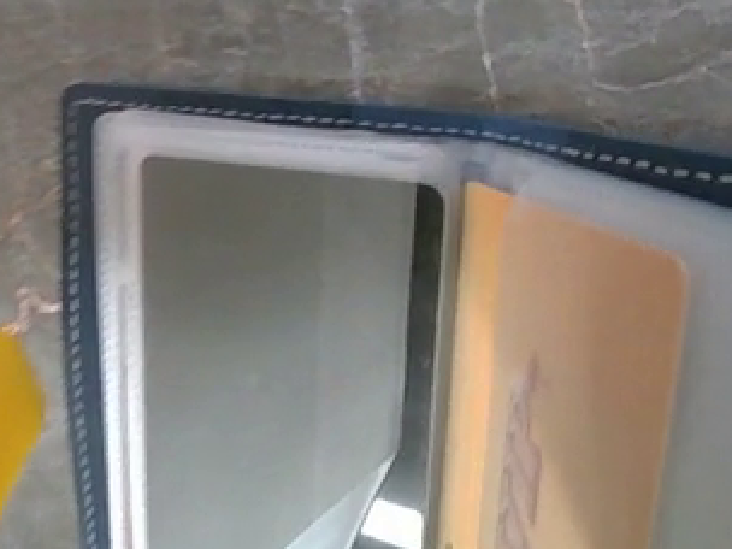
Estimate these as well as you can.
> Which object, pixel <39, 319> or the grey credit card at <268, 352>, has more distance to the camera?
pixel <39, 319>
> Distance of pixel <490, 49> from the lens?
13.8 cm
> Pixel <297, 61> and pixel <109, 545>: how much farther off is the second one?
4.2 cm
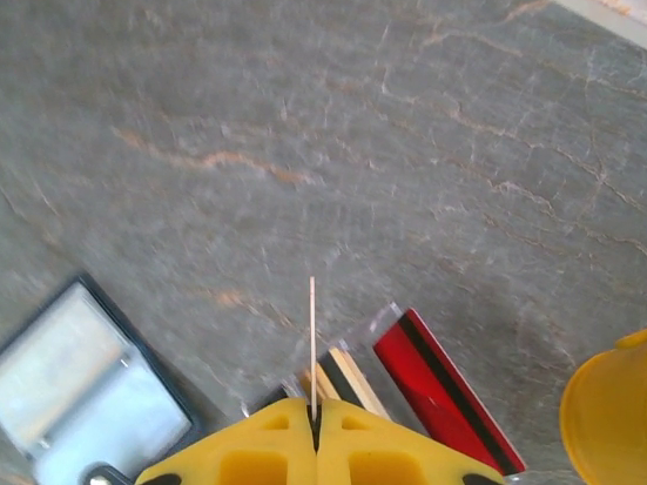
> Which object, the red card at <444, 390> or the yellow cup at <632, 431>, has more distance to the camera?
the red card
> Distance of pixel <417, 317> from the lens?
22.2 cm
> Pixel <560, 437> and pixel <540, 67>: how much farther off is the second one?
8.4 cm
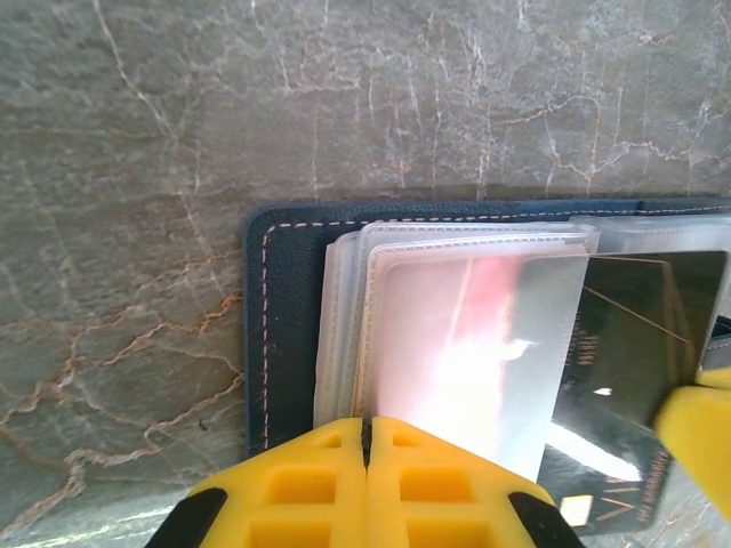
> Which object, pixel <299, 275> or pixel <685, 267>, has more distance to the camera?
pixel <685, 267>
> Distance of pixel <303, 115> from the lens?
7.2 cm
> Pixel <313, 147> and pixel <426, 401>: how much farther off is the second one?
2.2 cm
